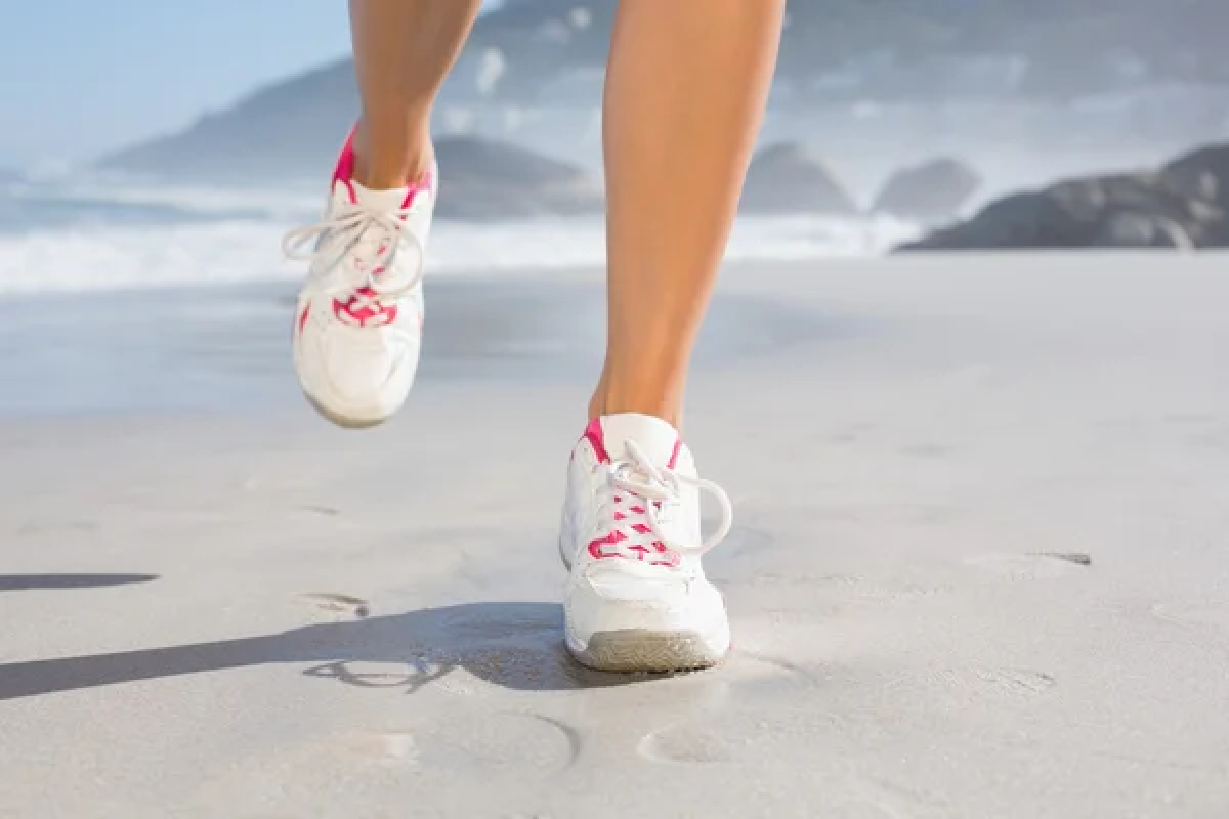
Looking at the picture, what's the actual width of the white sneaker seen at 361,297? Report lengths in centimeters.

9 centimetres, roughly.

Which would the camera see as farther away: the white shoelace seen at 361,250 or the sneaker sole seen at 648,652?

The white shoelace is deeper.

